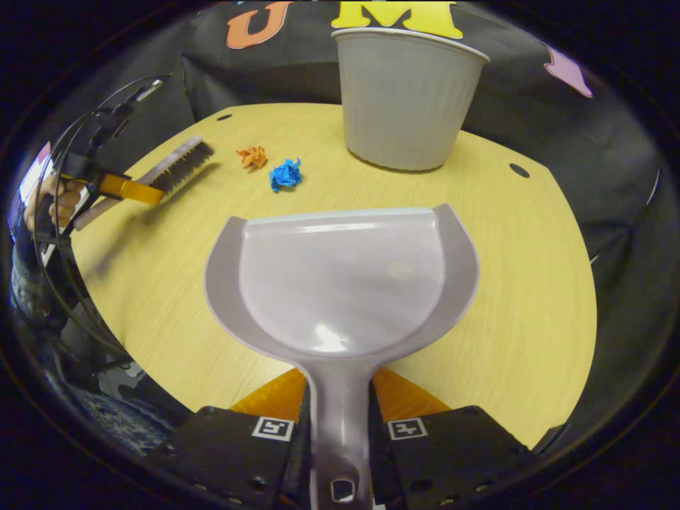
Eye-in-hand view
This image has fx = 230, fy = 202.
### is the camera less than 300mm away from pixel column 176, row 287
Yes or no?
yes

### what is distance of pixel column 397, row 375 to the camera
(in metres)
Its depth is about 0.115m.

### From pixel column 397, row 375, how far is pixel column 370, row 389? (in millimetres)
Estimated: 22mm.

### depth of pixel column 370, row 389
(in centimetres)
Roughly 10.2cm.

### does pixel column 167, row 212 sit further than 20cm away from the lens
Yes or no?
yes

